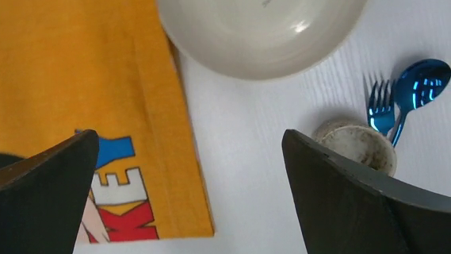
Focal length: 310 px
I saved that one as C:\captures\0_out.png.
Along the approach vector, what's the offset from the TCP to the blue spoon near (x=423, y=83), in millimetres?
~106 mm
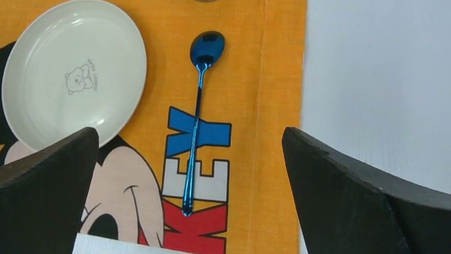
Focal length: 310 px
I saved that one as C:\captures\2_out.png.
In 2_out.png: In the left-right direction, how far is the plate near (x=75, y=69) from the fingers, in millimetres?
Left 153 mm
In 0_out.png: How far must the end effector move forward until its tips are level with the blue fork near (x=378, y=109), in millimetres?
~102 mm
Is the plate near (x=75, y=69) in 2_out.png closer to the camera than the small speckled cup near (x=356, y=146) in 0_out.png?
No
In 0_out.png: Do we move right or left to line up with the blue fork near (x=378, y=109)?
Right
